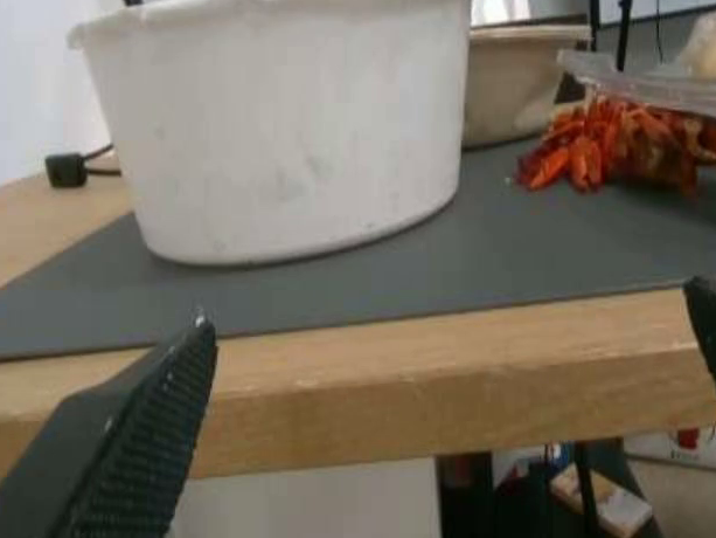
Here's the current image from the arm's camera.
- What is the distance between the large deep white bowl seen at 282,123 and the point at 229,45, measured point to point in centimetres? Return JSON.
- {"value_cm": 3.2}
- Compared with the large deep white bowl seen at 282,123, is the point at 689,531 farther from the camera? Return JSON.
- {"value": true}
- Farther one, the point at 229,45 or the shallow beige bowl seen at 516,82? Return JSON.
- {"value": "shallow beige bowl seen at 516,82"}
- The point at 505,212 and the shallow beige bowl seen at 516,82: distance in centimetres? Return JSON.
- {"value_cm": 18.9}
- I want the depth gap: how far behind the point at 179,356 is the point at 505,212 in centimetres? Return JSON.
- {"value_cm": 19.1}
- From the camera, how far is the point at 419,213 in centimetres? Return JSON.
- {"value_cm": 29.5}
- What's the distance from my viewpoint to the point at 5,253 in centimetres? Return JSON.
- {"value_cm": 38.9}
